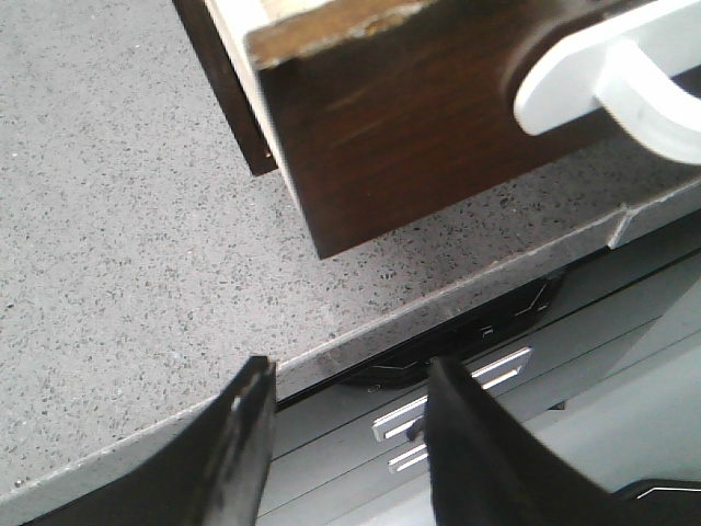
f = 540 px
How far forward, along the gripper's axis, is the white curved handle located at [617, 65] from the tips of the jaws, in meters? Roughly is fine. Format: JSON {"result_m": 0.02}
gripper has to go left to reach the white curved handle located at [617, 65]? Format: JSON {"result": false}
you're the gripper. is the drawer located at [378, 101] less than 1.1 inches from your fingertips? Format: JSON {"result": false}
